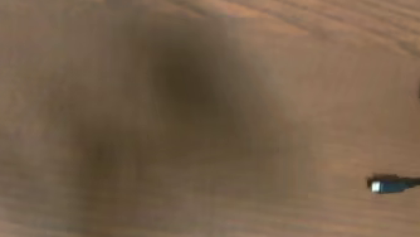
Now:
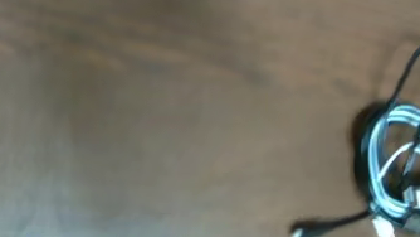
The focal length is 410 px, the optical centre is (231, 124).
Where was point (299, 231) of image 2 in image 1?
[378, 184]
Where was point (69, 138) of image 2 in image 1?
[149, 78]
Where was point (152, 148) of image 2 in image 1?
[226, 92]
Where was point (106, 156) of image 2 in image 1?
[182, 97]
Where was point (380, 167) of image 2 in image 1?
out of view
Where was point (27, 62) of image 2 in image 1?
[113, 12]
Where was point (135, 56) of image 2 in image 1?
[209, 11]
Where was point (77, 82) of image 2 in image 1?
[157, 31]
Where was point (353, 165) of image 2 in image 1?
out of view
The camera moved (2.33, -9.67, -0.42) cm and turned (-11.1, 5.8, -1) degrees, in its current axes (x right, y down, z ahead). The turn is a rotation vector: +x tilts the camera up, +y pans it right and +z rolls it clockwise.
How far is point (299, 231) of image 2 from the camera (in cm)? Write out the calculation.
Same point in image 1: (378, 184)
Lens distortion: small
Without the rotation = (378, 184) rotated by (11.1, -5.8, 1) degrees = (331, 106)
Disparity in y = 106 − 231 = -125 px
Pixels from centre = 106 − 124 = -18 px
Depth = (focal length × move down − pixels from centre × move ahead) ÷ disparity = (410 × (-9.67) − (-18) × (-0.42)) ÷ (-125) = (-3964.7 − 7.56) ÷ (-125) = -3972.26 ÷ (-125) = 31.8 cm
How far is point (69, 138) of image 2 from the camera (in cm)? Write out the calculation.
Same point in image 1: (149, 78)
Lens distortion: small
Without the rotation = (149, 78) rotated by (11.1, -5.8, 1) degrees = (102, -10)
Disparity in y = -10 − 138 = -148 px
Pixels from centre = -10 − 124 = -134 px
Depth = (focal length × move down − pixels from centre × move ahead) ÷ disparity = (410 × (-9.67) − (-134) × (-0.42)) ÷ (-148) = (-3964.7 − 56.28) ÷ (-148) = -4020.98 ÷ (-148) = 27.2 cm
